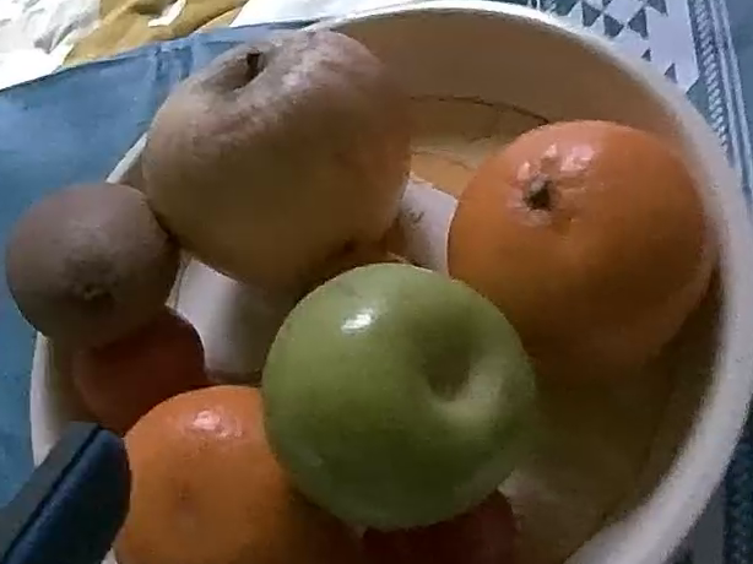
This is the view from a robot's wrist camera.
Which way, left or right, is the wrong direction to pan the camera to centre the white bowl at x=492, y=60?
Left.

If one sentence says the white bowl at x=492, y=60 is not left of centre and another says the white bowl at x=492, y=60 is not right of centre, which sentence is wrong, the first or the second?
The second.

